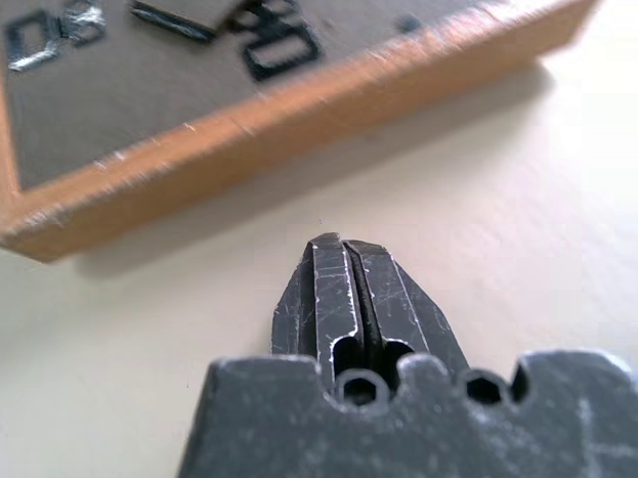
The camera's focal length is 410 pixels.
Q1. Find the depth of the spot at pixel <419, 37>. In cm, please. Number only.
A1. 11.1

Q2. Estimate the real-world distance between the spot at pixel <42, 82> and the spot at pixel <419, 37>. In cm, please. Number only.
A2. 11.5

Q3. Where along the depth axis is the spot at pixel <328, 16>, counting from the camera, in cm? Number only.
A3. 12.4

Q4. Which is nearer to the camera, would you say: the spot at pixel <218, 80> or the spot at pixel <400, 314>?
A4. spot at pixel <400, 314>

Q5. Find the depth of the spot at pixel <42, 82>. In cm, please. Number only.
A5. 12.3

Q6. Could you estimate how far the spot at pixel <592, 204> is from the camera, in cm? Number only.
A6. 11.4

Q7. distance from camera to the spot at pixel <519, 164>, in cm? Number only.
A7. 12.1

